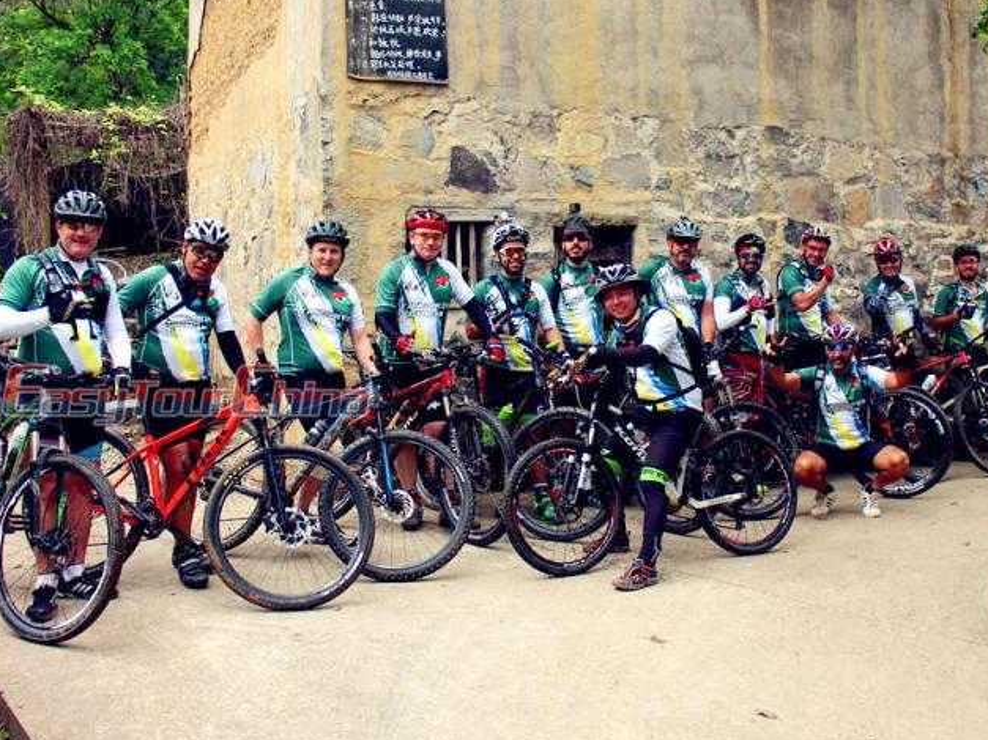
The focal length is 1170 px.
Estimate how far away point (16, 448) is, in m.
5.547
